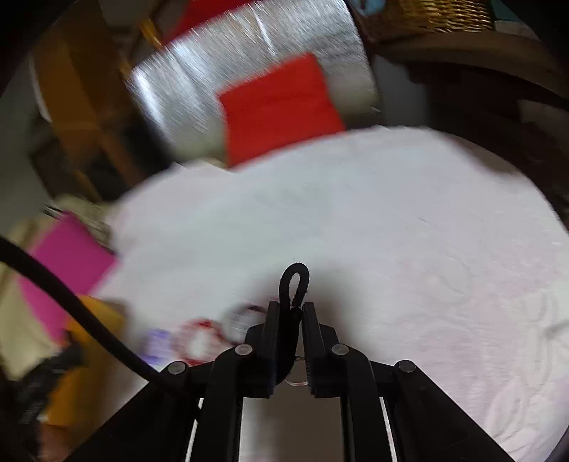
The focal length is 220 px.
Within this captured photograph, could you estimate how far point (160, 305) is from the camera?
0.29 metres

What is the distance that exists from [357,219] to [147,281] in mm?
374

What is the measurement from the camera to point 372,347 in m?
0.16

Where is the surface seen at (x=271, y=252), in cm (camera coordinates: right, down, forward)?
(-2.1, 0.4, 27.4)

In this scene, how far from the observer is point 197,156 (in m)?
0.92

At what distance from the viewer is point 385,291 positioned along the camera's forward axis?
0.621 ft

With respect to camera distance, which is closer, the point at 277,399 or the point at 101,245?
the point at 277,399

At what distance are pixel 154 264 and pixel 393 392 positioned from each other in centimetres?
44.0

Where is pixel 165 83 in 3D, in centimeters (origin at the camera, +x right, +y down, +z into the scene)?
(-52.7, -71.9, 62.3)

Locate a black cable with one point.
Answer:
(71, 305)

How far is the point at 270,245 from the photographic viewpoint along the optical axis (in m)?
0.29

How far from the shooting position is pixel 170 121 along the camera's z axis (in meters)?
0.77

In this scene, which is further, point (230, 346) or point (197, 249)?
point (197, 249)

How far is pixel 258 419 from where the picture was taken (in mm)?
143

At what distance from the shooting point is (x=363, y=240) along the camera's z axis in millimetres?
238

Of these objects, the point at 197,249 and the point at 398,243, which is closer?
the point at 398,243

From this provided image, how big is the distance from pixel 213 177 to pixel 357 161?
1.279 feet

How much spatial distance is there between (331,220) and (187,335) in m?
0.23
